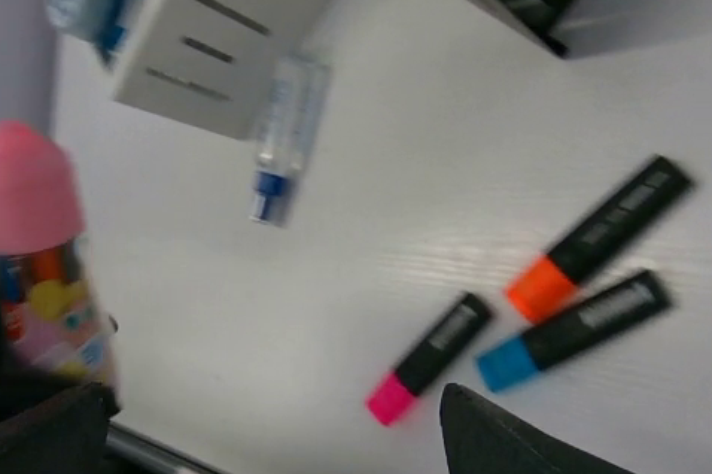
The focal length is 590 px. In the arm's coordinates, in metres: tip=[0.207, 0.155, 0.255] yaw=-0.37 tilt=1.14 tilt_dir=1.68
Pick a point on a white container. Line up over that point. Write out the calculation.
White container: at (209, 36)
Where the gripper would land: (598, 378)
Error right in the image ~ -0.227 m
Error up in the image ~ 0.247 m
Image right, in the arm's axes = (cos(yaw), sin(yaw)) = (cos(-0.37), sin(-0.37)) = (0.932, -0.362)
Image up, in the arm's axes = (-sin(yaw), cos(yaw)) = (0.362, 0.932)
Move = error right * image right + error up * image up = -0.227 * (0.932, -0.362) + 0.247 * (0.362, 0.932) = (-0.122, 0.312) m
Target = tip + move = (0.207, 0.155) + (-0.122, 0.312) = (0.085, 0.467) m
Length of the move = sqrt((-0.122)**2 + 0.312**2) = 0.335 m
Lined up to begin with (within 0.02 m)? 0.335 >= 0.02, so no
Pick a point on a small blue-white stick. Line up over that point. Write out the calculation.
Small blue-white stick: at (285, 131)
Where the gripper would land: (598, 378)
Error right in the image ~ -0.211 m
Error up in the image ~ 0.186 m
Image right, in the arm's axes = (cos(yaw), sin(yaw)) = (cos(-0.37), sin(-0.37)) = (0.932, -0.362)
Image up, in the arm's axes = (-sin(yaw), cos(yaw)) = (0.362, 0.932)
Move = error right * image right + error up * image up = -0.211 * (0.932, -0.362) + 0.186 * (0.362, 0.932) = (-0.129, 0.250) m
Target = tip + move = (0.207, 0.155) + (-0.129, 0.250) = (0.078, 0.405) m
Length of the move = sqrt((-0.129)**2 + 0.250**2) = 0.281 m
Lined up to begin with (within 0.02 m)? 0.281 >= 0.02, so no
